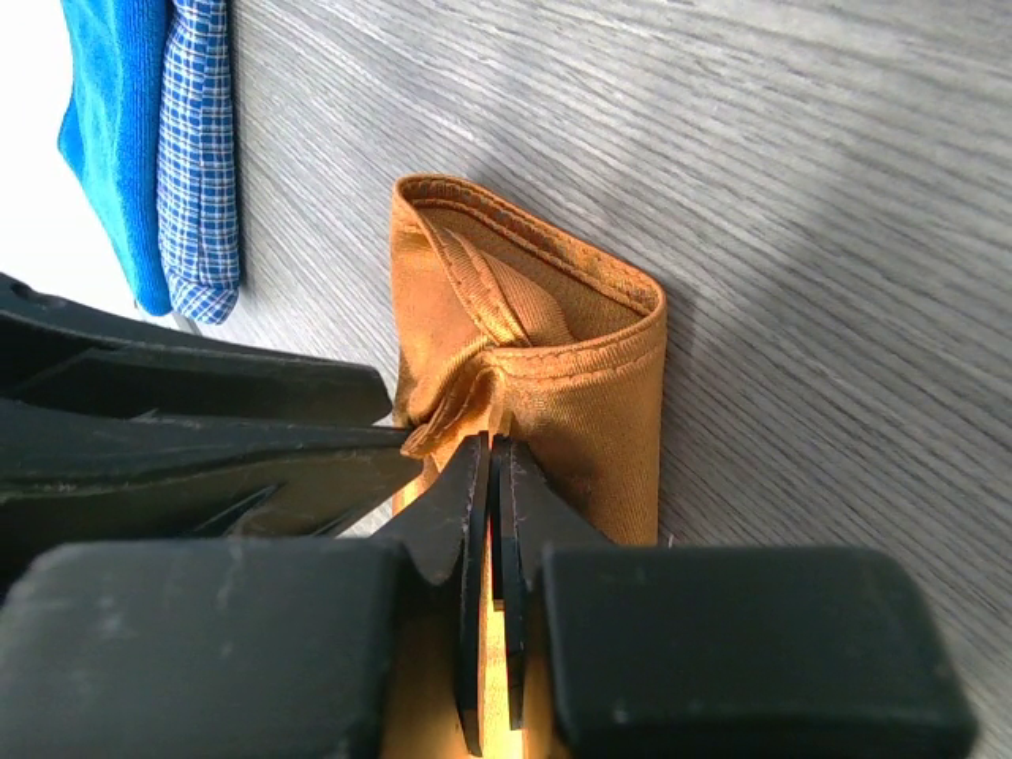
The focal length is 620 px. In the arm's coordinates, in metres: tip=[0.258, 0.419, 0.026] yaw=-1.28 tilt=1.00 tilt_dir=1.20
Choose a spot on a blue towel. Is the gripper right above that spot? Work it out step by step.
Blue towel: at (117, 35)
Going straight down, the gripper lands at: (529, 442)
Error right in the picture ≈ -0.194 m
Error up in the picture ≈ 0.112 m
Picture right, in the arm's axes = (cos(yaw), sin(yaw)) = (cos(-1.28), sin(-1.28)) = (0.287, -0.958)
Picture up, in the arm's axes = (-sin(yaw), cos(yaw)) = (0.958, 0.287)
Move = error right × picture right + error up × picture up = -0.194 × (0.287, -0.958) + 0.112 × (0.958, 0.287) = (0.052, 0.218) m
New position = tip + move = (0.258, 0.419) + (0.052, 0.218) = (0.310, 0.637) m
Distance to move = √(0.052² + 0.218²) = 0.224 m
Lined up (within 0.02 m)? 0.224 ≥ 0.02, so no
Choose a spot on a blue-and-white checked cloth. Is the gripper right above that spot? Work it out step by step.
Blue-and-white checked cloth: at (198, 222)
Going straight down, the gripper lands at: (529, 442)
Error right in the picture ≈ -0.194 m
Error up in the picture ≈ 0.041 m
Picture right, in the arm's axes = (cos(yaw), sin(yaw)) = (cos(-1.28), sin(-1.28)) = (0.287, -0.958)
Picture up, in the arm's axes = (-sin(yaw), cos(yaw)) = (0.958, 0.287)
Move = error right × picture right + error up × picture up = -0.194 × (0.287, -0.958) + 0.041 × (0.958, 0.287) = (-0.016, 0.198) m
New position = tip + move = (0.258, 0.419) + (-0.016, 0.198) = (0.242, 0.617) m
Distance to move = √((-0.016)² + 0.198²) = 0.199 m
Lined up (within 0.02 m)? 0.199 ≥ 0.02, so no
